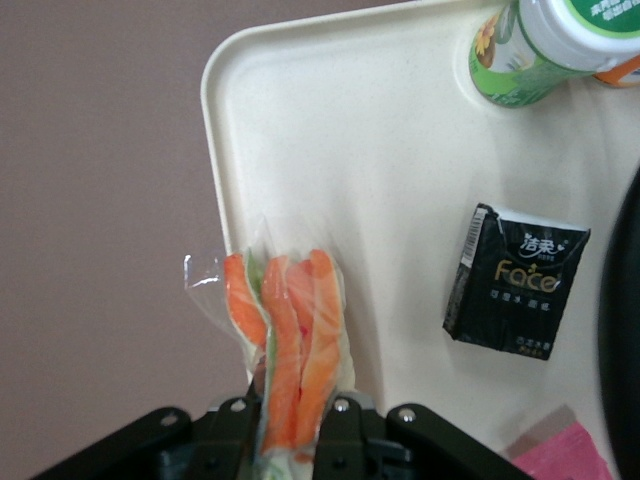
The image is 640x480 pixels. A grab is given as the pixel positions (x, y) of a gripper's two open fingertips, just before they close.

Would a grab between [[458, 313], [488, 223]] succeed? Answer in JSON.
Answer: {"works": false, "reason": "too_narrow"}

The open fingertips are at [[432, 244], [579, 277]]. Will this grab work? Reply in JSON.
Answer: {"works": true}

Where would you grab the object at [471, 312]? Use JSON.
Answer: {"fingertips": [[504, 195], [507, 355]]}

